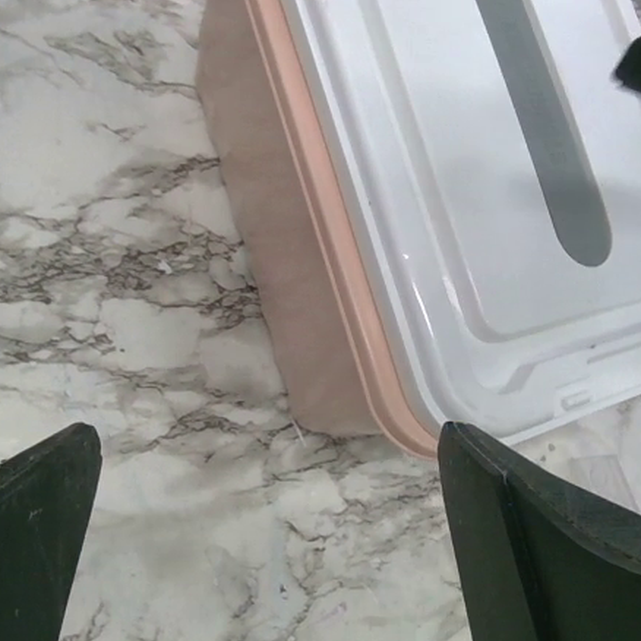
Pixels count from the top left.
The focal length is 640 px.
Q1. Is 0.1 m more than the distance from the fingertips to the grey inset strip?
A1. no

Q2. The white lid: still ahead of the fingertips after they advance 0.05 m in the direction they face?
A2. yes

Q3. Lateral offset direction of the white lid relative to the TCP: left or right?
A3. right

